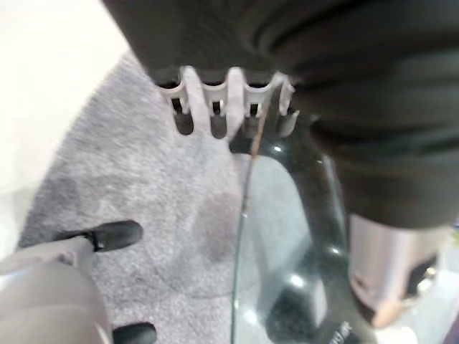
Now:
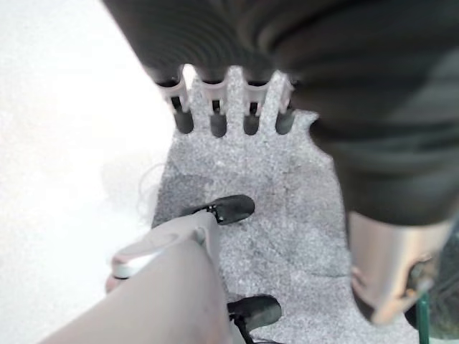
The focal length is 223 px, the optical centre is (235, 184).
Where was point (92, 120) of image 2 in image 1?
out of view
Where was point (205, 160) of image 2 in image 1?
[93, 183]
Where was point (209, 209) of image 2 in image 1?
[88, 236]
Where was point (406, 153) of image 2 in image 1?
on the gripper
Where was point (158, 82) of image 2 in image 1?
on the gripper
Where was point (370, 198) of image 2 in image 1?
on the gripper
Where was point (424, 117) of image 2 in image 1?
on the gripper
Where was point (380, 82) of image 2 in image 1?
on the gripper
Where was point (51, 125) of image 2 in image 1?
out of view
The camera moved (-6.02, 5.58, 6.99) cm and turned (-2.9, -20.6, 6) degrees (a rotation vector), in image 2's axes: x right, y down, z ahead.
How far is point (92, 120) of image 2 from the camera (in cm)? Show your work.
Same point in image 1: out of view, so can't triangulate
Depth by eye ≈ 60.7 cm
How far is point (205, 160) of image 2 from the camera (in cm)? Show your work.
Same point in image 1: (93, 183)
Lens distortion: small
Without the rotation = (93, 183) rotated by (2.9, 20.6, -6) degrees = (188, 181)
Shift in y = 181 − 160 = 21 px
Pixels from centre = 181 − 184 = -3 px
Depth = (focal length × move down − pixels from centre × move ahead) / shift = (223 × 5.58 − (-3) × 6.99) / 21 = (1244.34 − (-20.97)) / 21 = 1265.31 / 21 = 60.3 cm
